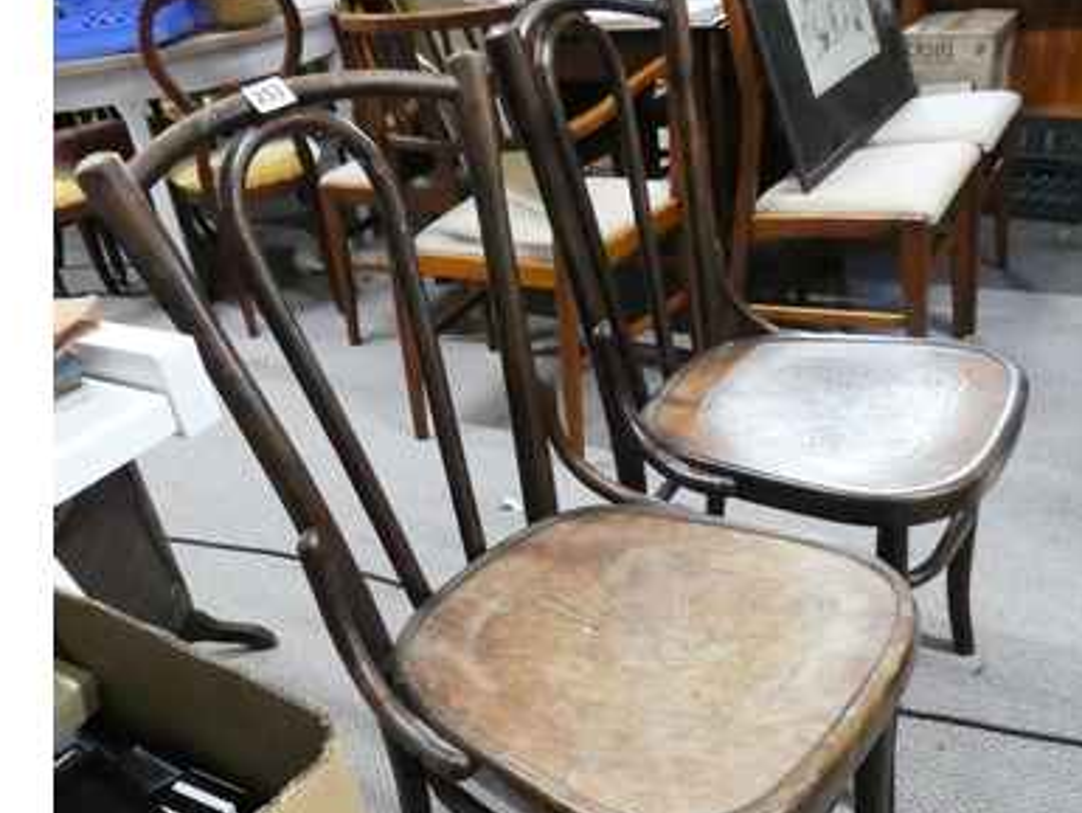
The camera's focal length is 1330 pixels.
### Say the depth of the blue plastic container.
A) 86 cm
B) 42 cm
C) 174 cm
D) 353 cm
D)

